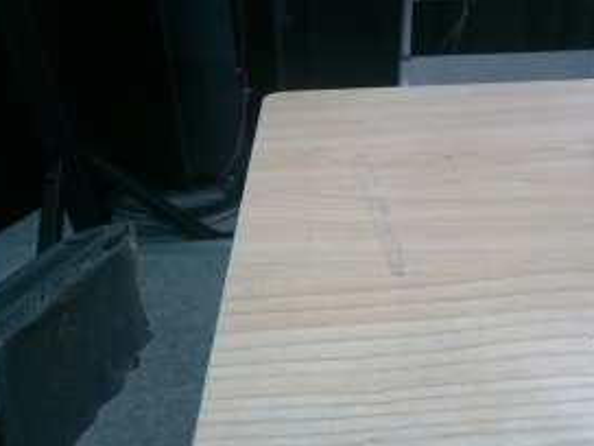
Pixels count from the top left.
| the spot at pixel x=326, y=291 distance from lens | 21.4 centimetres |
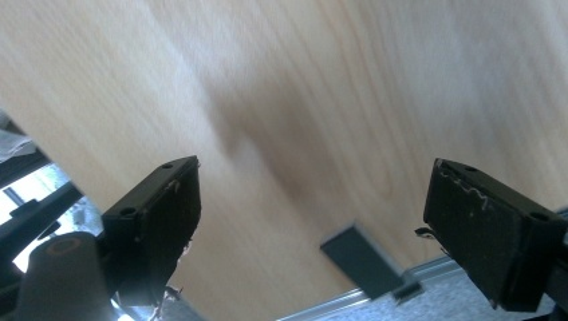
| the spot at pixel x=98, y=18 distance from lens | 10.7 centimetres |
